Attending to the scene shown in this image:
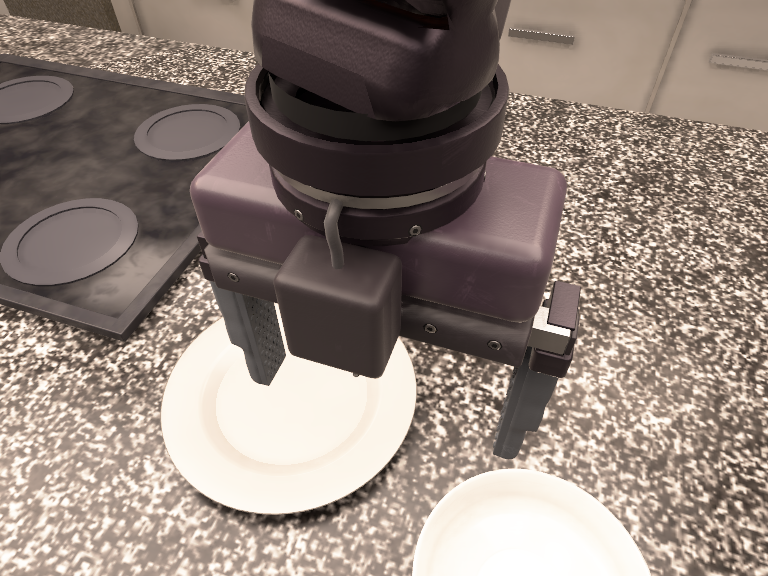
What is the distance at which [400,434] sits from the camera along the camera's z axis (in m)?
0.53

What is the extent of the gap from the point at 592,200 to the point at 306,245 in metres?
0.73

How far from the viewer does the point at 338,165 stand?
4.96 inches

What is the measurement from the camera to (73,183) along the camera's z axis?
2.665ft

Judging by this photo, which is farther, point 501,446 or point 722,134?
point 722,134

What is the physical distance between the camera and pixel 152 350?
622mm

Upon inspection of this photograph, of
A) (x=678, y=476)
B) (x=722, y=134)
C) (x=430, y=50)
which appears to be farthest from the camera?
(x=722, y=134)

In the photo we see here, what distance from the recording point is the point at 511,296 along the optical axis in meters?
0.15

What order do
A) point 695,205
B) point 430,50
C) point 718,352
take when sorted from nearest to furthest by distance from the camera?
1. point 430,50
2. point 718,352
3. point 695,205

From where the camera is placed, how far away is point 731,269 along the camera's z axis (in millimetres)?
706

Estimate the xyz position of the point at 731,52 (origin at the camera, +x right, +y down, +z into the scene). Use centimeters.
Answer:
(120.4, -81.6, 190.5)

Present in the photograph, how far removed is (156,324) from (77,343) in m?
0.09

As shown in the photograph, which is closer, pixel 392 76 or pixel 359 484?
pixel 392 76

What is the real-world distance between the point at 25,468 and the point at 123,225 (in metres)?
0.34

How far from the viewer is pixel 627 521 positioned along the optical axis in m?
0.49

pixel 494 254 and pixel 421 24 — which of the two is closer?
pixel 421 24

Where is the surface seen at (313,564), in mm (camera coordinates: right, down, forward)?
(-60, 235, 468)

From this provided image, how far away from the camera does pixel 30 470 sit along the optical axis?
526mm

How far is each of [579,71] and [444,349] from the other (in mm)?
1873

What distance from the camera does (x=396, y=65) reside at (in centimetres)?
11.5

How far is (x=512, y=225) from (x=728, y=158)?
0.91 m

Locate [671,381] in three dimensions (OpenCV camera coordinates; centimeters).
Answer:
(30.9, 10.1, 59.1)

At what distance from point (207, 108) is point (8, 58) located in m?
0.48
